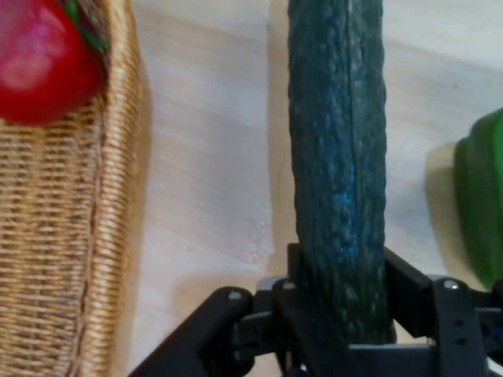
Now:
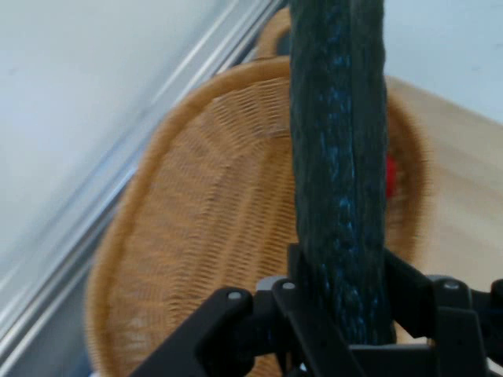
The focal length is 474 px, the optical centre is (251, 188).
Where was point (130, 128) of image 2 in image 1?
out of view
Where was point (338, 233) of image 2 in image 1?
moved
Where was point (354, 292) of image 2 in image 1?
moved
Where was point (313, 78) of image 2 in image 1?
moved
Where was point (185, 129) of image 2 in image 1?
out of view
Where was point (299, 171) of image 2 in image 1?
moved
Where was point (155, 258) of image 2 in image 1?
out of view
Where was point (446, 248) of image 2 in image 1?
[213, 149]
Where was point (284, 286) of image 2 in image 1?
on the gripper
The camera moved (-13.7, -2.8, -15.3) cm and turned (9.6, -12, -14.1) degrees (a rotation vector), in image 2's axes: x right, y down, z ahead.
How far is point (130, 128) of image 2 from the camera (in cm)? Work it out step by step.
Same point in image 1: out of view, so can't triangulate
Depth by eye ≈ 58.2 cm
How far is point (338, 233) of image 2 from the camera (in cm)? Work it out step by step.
Same point in image 1: it moved, so can't triangulate
Depth by eye ≈ 14.7 cm
